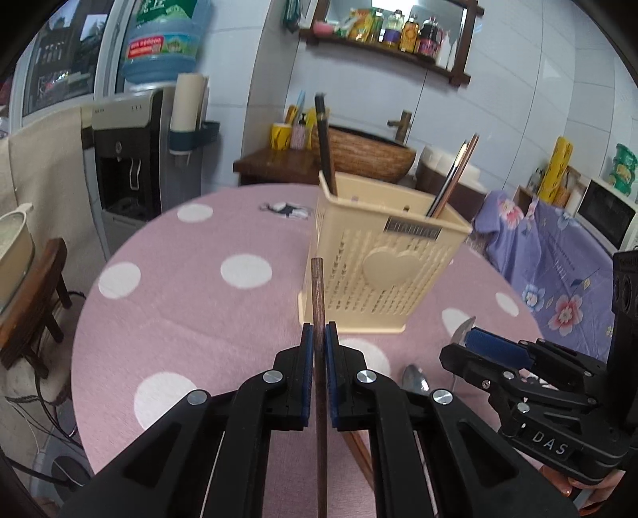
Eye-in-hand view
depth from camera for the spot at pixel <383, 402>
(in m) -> about 0.066m
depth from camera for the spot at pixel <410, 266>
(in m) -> about 0.214m
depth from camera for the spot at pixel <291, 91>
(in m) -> about 0.913m
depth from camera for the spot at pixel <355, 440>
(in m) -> about 0.172m
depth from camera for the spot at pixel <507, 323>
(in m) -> about 0.342m
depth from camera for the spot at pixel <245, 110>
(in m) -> about 0.656m
